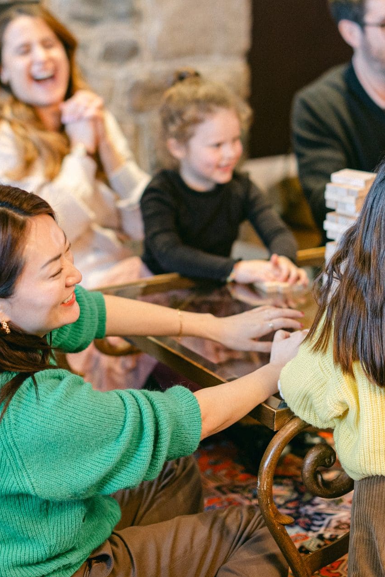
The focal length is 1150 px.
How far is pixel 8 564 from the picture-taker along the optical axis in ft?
6.29

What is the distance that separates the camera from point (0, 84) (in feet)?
10.2

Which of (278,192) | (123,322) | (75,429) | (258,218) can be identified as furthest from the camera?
(278,192)

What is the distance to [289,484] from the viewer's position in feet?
9.11

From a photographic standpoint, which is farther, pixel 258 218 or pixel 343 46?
pixel 343 46

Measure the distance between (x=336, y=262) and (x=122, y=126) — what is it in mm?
2387

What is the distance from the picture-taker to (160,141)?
2811 mm

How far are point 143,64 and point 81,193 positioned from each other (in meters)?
1.28

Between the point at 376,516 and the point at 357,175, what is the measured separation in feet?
2.77

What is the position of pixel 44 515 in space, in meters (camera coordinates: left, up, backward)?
(0.24, -0.37, -1.90)

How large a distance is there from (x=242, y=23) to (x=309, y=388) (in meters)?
2.58

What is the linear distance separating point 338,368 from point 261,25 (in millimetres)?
2975

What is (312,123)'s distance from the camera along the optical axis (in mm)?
3202

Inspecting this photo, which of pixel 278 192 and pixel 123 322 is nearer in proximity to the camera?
pixel 123 322

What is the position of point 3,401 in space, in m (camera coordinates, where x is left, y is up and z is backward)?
(0.30, -0.18, -1.82)

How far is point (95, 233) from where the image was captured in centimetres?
309

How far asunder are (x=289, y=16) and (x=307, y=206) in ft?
3.38

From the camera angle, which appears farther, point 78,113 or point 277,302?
point 78,113

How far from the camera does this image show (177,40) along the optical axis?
417 cm

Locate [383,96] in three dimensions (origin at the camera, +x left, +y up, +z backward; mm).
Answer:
(-529, 530, -3180)

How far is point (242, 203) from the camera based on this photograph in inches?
113

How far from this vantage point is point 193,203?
9.26 feet

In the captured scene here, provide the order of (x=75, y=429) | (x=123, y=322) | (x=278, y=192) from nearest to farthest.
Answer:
(x=75, y=429)
(x=123, y=322)
(x=278, y=192)
